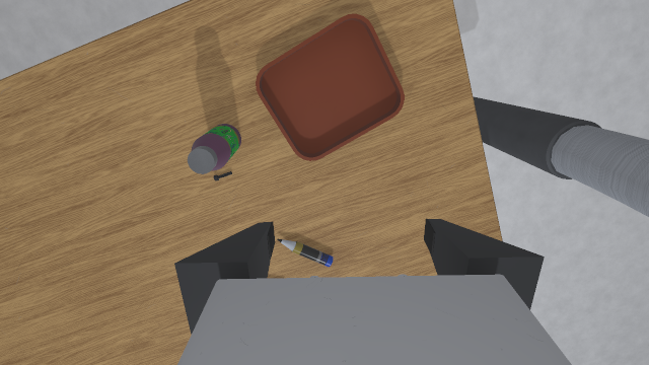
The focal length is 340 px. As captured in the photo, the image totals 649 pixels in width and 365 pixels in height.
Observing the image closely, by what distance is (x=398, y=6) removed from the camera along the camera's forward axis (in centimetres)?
44.0

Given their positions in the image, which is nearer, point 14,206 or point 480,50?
point 14,206

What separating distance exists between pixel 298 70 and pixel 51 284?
1.775 feet

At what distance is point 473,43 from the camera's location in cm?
120.5

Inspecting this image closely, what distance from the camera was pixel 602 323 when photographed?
1.67 meters

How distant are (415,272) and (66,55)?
0.61m

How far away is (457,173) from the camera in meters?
0.52

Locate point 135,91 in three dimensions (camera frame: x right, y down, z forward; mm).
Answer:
(-261, -125, 463)

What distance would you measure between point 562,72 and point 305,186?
4.086 ft

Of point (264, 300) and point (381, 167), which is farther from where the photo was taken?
point (381, 167)

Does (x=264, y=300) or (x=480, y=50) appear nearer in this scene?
(x=264, y=300)

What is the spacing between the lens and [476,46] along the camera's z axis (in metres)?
1.21

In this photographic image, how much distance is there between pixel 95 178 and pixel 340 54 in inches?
15.90

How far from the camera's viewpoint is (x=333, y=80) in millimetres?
465

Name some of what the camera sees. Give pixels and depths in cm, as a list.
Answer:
- marker [308,251]: 54.0 cm
- tray [331,88]: 46.9 cm
- bottle [214,148]: 39.3 cm
- bolt [221,175]: 50.3 cm

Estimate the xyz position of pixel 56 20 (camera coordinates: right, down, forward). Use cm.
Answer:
(-90.4, -54.5, 113.0)

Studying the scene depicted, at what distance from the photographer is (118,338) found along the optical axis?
604 millimetres

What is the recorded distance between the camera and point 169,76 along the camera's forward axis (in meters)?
0.46
